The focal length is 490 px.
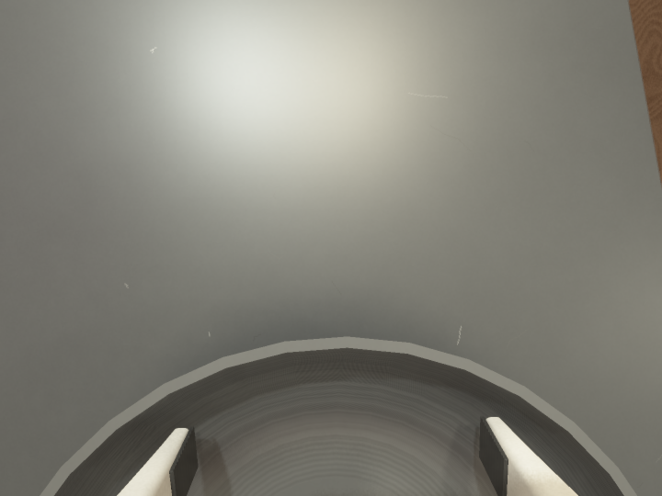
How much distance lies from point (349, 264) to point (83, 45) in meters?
0.129

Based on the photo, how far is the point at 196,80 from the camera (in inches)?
7.31

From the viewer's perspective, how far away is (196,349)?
0.182 meters

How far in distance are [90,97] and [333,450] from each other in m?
0.157

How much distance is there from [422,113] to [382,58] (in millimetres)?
26

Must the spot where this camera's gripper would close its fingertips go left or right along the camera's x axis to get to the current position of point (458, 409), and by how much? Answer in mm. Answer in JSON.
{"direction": "right", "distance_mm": 40}

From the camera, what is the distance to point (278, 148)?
186mm

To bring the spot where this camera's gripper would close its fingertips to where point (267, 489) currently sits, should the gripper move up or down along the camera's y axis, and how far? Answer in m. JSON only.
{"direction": "down", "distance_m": 0.028}

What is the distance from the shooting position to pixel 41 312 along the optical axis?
0.181 metres

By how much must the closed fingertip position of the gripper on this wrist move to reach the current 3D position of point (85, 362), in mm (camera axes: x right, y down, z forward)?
(-92, -17, 32)

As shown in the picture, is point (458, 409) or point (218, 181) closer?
point (458, 409)

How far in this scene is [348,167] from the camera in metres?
0.187

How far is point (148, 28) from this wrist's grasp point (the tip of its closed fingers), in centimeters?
16.2

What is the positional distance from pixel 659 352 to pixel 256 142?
173 mm

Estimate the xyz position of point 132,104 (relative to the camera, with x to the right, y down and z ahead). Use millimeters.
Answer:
(-74, -54, 184)

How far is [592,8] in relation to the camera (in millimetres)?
193

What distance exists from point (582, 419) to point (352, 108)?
0.146 m

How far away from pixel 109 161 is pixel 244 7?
0.077m

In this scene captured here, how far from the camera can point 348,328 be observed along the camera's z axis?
185 mm

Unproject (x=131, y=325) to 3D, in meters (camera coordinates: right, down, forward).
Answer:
(-0.073, 0.029, 0.182)

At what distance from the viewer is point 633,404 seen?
7.40 inches

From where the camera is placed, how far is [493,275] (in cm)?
18.8

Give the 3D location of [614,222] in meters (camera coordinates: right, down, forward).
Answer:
(0.109, -0.010, 0.190)
